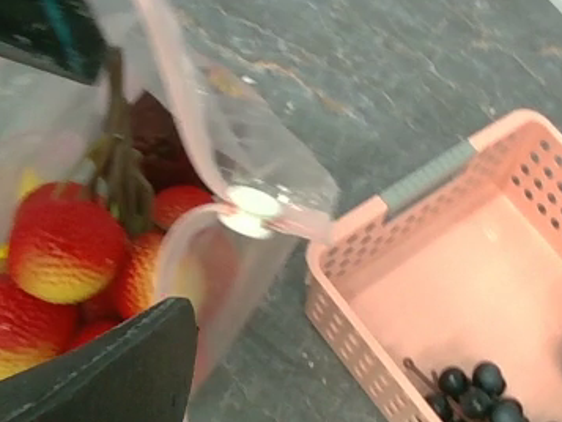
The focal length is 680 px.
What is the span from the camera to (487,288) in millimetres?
479

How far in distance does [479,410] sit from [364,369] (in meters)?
0.073

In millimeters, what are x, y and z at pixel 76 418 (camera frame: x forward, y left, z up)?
(98, 28, -29)

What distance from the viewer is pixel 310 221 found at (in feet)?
0.689

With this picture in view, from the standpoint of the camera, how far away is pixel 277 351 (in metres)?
0.443

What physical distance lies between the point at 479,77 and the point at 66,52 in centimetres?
45.8

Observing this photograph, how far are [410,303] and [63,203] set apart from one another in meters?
0.278

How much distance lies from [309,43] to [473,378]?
306mm

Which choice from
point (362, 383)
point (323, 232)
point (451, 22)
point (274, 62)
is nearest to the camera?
point (323, 232)

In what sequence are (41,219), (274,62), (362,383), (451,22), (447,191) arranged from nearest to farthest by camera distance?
(41,219)
(362,383)
(447,191)
(274,62)
(451,22)

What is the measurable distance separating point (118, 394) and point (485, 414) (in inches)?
12.99

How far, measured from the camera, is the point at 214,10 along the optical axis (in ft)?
1.886

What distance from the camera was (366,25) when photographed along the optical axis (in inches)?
23.22

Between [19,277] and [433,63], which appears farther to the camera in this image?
[433,63]

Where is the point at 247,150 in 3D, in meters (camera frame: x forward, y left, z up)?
(0.216, 0.009, 0.019)

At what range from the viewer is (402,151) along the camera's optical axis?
53.2cm

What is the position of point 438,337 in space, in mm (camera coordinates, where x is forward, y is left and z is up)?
(457, -109, -87)

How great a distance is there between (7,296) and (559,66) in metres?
0.512

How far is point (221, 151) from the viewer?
208 mm

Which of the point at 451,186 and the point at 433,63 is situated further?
the point at 433,63

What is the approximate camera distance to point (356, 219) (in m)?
0.400

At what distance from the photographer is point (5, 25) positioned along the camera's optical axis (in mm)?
179

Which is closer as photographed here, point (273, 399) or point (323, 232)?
point (323, 232)
